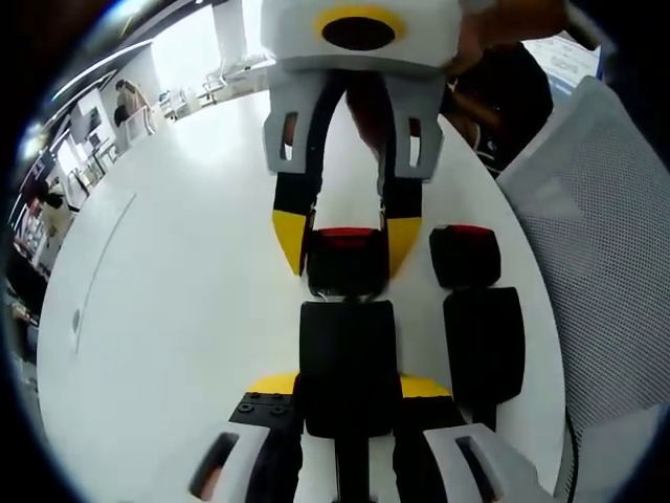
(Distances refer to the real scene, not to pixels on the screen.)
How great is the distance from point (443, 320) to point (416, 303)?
0.023 m

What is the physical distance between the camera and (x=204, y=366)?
12.0cm

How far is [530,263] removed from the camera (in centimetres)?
16.0

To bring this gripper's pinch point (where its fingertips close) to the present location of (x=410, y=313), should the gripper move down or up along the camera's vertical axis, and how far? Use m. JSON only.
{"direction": "up", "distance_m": 0.026}

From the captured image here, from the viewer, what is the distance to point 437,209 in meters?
0.188

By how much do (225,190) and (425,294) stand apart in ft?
0.720

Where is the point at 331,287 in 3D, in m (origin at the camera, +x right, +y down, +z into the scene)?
(-0.008, 0.014, 0.137)

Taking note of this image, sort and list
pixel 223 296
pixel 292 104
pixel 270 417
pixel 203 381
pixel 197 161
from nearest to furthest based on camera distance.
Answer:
1. pixel 270 417
2. pixel 292 104
3. pixel 203 381
4. pixel 223 296
5. pixel 197 161

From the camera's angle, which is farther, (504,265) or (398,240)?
(504,265)

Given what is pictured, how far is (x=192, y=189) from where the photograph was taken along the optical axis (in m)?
0.213

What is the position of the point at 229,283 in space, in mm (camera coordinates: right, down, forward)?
(-87, 14, 152)

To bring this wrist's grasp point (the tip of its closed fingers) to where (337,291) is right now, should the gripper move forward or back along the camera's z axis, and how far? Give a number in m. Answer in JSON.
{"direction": "forward", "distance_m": 0.022}

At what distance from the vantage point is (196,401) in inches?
4.19

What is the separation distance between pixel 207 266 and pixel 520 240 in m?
0.295

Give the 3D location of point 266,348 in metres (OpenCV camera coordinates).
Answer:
(-0.050, 0.054, 0.130)

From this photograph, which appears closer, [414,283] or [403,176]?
[403,176]

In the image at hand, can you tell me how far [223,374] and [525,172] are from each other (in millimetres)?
355

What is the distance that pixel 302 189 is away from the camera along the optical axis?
0.119 m

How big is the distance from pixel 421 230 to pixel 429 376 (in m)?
0.114

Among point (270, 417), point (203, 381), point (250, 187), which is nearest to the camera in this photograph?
point (270, 417)

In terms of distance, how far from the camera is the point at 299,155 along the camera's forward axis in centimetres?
10.8

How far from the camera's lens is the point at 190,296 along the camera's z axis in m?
0.146

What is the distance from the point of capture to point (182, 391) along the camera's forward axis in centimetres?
10.9

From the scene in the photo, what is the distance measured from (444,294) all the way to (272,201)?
166mm

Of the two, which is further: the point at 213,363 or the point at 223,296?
the point at 223,296

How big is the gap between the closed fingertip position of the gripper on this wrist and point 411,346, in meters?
0.043

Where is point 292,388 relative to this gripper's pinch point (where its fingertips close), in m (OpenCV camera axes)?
(-0.027, -0.004, -0.029)
